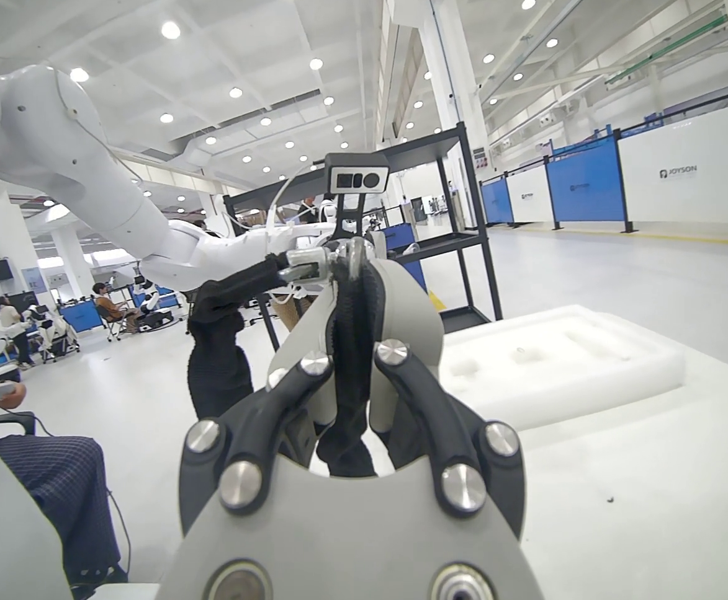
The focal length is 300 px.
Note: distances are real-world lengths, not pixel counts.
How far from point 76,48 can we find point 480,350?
16.143 ft

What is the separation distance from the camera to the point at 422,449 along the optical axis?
0.074 metres

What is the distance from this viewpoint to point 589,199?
3613 mm

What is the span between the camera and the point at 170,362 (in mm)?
2843

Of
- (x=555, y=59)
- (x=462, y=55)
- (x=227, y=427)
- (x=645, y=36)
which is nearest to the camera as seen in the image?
(x=227, y=427)

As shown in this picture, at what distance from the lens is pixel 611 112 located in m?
4.371

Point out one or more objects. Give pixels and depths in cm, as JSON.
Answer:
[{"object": "white foam tray", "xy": [572, 346], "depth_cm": 42.0}]

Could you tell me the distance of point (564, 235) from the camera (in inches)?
157.88

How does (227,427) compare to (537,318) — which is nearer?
(227,427)

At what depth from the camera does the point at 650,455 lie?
27.2cm

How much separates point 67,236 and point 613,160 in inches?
325.43

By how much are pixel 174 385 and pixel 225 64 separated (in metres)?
4.273

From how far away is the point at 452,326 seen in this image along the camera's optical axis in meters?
1.288

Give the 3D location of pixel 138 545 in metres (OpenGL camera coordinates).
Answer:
(-0.774, -0.844, -0.982)

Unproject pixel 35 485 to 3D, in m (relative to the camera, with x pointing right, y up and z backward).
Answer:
(-0.820, -0.468, -0.679)

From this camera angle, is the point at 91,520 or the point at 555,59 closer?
the point at 91,520

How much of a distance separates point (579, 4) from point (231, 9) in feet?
16.021

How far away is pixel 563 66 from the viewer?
16.498ft
